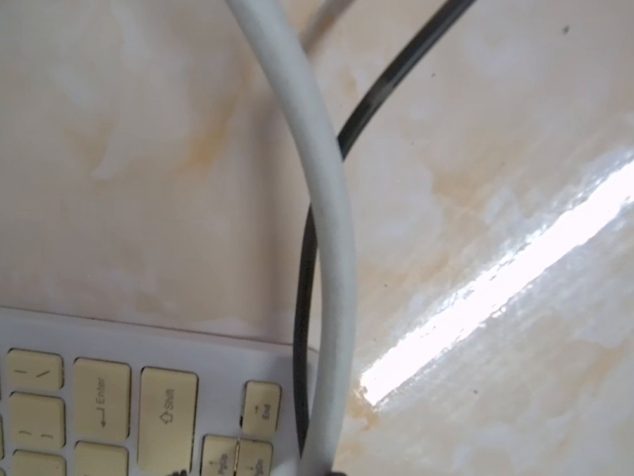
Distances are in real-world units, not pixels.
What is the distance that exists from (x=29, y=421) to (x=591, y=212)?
0.145m

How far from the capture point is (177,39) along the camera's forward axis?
0.287ft

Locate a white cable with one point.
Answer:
(331,211)

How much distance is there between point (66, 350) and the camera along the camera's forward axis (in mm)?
96

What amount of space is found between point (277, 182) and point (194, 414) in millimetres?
59

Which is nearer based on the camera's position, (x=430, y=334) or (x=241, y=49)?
(x=241, y=49)

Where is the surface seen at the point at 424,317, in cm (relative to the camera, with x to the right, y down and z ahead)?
(2.5, 1.8, 10.9)

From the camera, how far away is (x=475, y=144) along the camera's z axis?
0.333 feet

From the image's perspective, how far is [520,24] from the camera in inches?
3.82

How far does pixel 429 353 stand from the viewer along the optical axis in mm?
111

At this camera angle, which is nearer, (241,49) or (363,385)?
(241,49)

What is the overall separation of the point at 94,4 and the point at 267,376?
0.287 feet

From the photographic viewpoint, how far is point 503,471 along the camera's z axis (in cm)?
12.2

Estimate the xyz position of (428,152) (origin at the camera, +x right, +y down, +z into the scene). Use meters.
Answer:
(0.023, -0.017, 0.100)

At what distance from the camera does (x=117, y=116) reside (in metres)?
0.089

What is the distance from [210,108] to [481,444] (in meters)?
0.106

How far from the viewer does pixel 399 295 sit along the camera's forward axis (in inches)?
4.21
